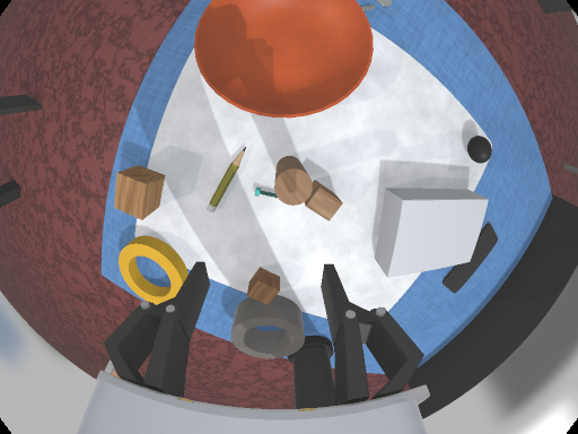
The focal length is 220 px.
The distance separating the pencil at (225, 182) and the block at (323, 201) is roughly 110 mm.
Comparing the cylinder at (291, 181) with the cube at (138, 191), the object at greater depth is the cube.
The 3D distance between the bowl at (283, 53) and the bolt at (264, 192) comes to 159 mm.
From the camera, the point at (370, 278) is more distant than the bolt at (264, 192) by 64 mm.
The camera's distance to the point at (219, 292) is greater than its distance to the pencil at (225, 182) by 74 mm.
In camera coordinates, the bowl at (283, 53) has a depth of 189 mm.
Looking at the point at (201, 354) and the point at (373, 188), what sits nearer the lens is the point at (373, 188).
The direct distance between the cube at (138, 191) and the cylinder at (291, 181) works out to 170 mm.
